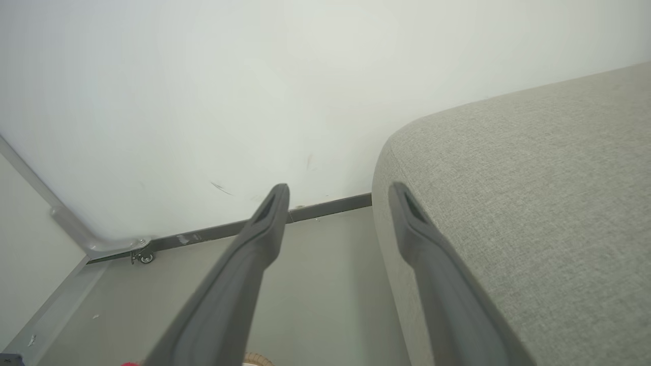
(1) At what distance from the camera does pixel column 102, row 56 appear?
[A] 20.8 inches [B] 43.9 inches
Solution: [A] 20.8 inches
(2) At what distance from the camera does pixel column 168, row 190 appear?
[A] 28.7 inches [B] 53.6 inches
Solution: [A] 28.7 inches
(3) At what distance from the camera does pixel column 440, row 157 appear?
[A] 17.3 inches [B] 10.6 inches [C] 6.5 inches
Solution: [B] 10.6 inches
